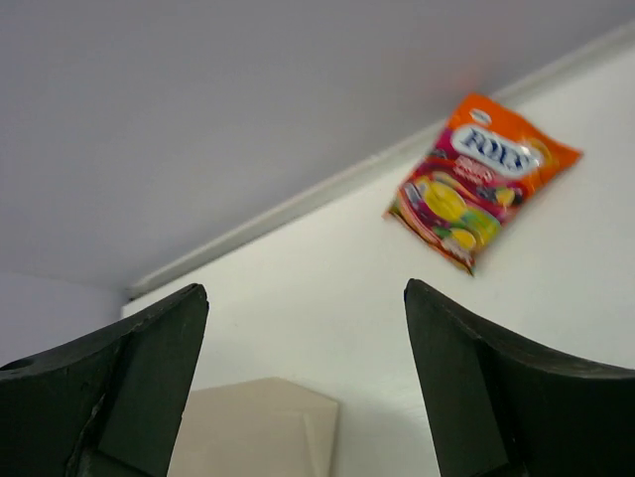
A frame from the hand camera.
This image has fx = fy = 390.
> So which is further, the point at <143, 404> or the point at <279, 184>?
the point at <279, 184>
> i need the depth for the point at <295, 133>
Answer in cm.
around 45.3 cm
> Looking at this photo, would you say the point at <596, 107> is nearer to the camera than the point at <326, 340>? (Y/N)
Y
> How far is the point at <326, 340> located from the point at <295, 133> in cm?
around 25.6 cm
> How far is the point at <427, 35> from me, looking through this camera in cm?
around 36.1 cm
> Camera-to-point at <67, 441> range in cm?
around 6.8 cm
